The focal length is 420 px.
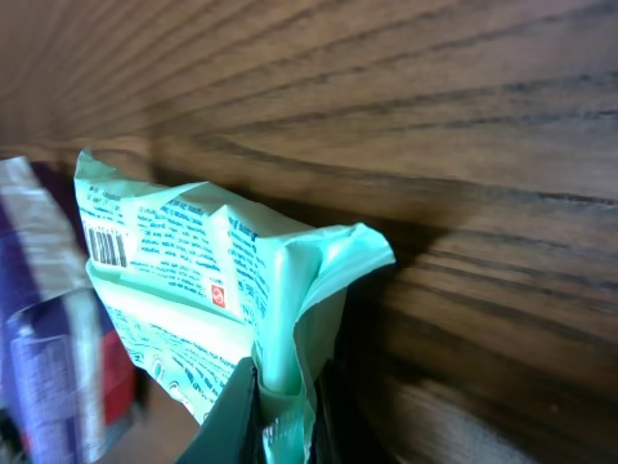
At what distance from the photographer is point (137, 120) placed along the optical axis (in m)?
0.165

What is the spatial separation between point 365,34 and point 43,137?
26.3 cm

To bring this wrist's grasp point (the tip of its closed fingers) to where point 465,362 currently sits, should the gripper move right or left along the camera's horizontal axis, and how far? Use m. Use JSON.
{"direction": "right", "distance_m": 0.037}

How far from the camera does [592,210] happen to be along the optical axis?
0.065m

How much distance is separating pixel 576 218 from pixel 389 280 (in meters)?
0.039

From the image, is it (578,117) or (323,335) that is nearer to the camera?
(578,117)

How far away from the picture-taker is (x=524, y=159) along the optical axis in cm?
7.0

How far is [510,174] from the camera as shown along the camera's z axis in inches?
2.85

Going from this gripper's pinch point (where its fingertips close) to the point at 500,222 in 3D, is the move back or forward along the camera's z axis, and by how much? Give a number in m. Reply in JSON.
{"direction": "back", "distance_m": 0.020}

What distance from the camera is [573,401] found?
0.240 ft

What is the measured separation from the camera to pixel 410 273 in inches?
3.57

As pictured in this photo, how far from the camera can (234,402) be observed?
7.1 cm

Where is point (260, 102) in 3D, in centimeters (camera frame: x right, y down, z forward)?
(-1.3, -3.5, 11.2)

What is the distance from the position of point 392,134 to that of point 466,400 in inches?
2.24

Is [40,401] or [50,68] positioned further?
[50,68]

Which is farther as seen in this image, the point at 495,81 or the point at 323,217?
the point at 323,217

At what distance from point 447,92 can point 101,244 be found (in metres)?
0.115

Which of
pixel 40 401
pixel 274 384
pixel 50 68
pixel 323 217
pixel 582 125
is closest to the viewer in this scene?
pixel 582 125

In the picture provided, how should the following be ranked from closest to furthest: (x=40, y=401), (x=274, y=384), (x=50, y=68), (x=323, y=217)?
(x=274, y=384), (x=323, y=217), (x=40, y=401), (x=50, y=68)

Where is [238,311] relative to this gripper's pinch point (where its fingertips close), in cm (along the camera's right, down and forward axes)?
(-1.2, -1.5, 0.8)

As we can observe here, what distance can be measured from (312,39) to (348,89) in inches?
0.61

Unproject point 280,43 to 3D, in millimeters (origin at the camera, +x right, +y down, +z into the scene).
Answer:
(-7, -46, 102)

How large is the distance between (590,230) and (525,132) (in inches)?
0.71

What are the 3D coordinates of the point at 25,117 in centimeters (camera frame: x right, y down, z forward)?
(-20.6, -8.3, 28.9)

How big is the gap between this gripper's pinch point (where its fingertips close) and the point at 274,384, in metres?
0.011

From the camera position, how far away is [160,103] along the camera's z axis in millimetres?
150

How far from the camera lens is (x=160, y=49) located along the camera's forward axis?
0.464 feet
